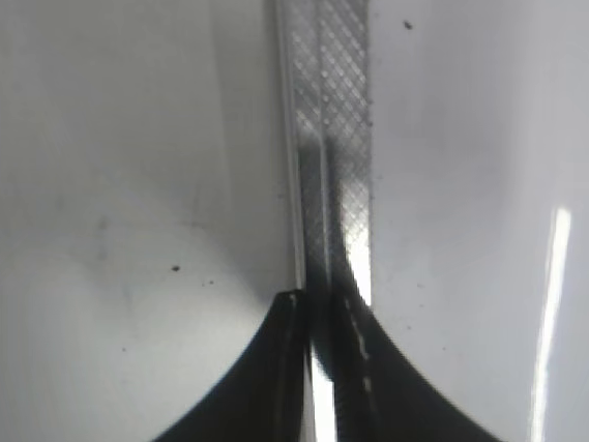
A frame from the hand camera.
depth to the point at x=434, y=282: 12.7 cm
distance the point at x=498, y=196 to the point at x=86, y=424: 11.7 cm
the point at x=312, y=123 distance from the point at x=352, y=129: 0.9 cm
